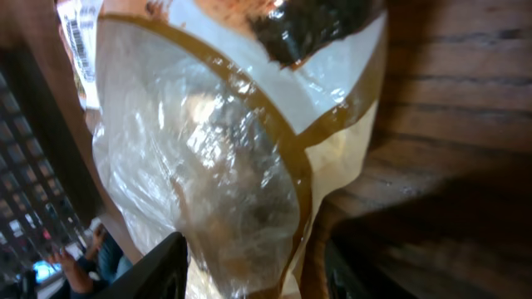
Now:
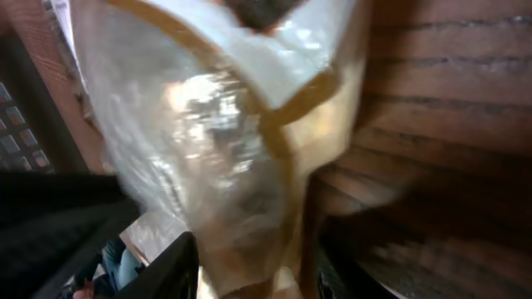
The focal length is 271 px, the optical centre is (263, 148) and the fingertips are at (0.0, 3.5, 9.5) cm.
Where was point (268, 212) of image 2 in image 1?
[281, 225]
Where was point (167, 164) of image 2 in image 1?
[180, 180]
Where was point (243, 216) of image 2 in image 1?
[255, 227]
